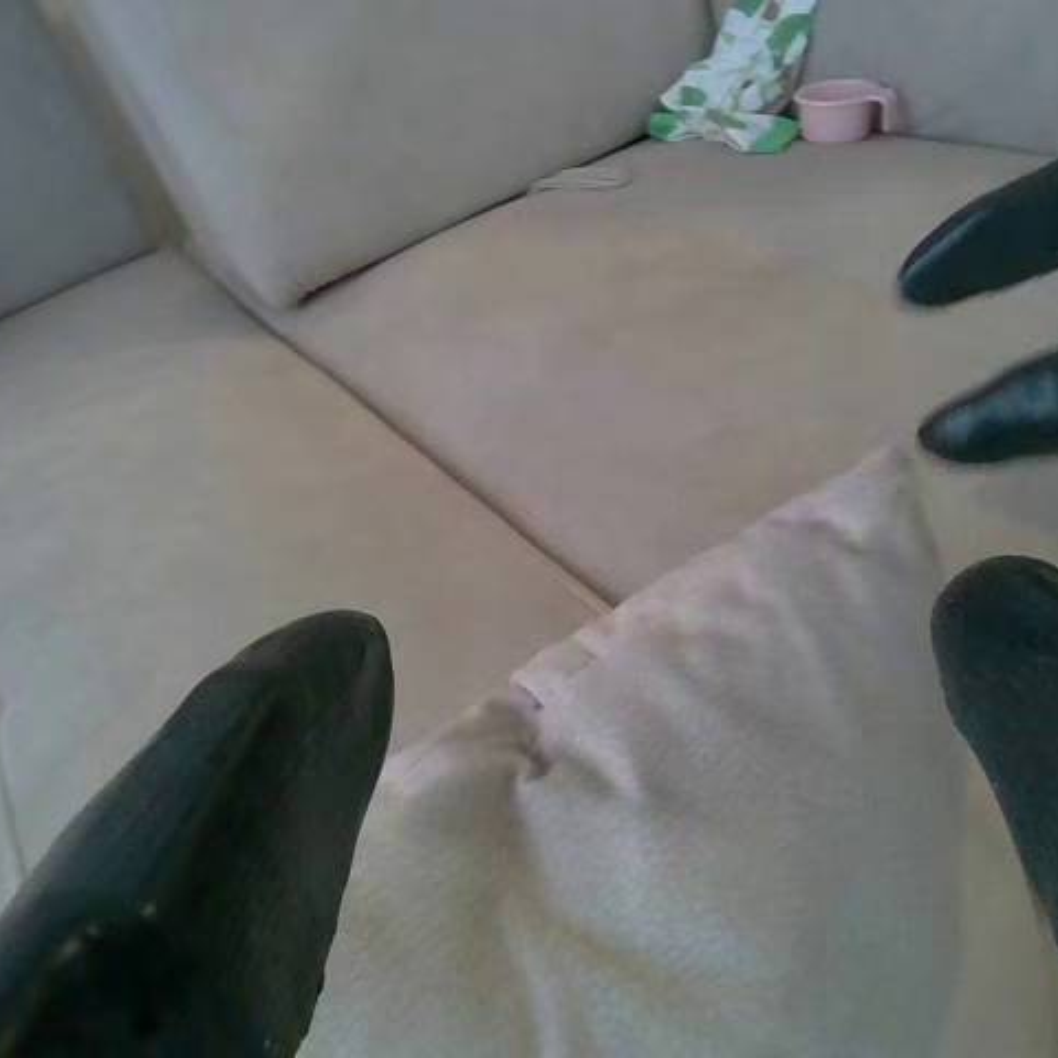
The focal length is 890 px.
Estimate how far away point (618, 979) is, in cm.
20.6
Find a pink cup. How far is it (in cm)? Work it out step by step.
Pixel: (845, 106)
Edges: (799, 110), (898, 110)
Size in pixels = 898 − 799 = 99 px
Physical size ≈ 9.2 cm
Distance from the camera = focal length × physical size ÷ size in pixels = 890 × 9.2 ÷ 99 = 82.7 cm
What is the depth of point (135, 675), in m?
0.459
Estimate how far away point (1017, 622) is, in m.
0.088
